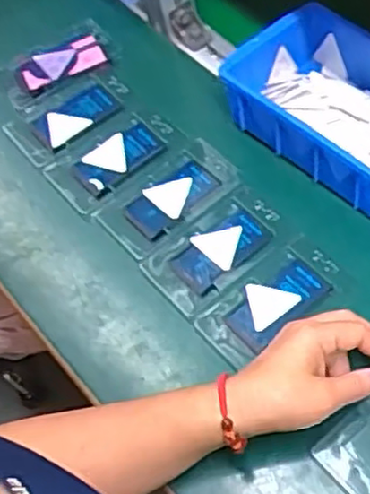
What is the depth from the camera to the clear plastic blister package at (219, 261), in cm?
61.0
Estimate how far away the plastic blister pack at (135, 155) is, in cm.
67.5
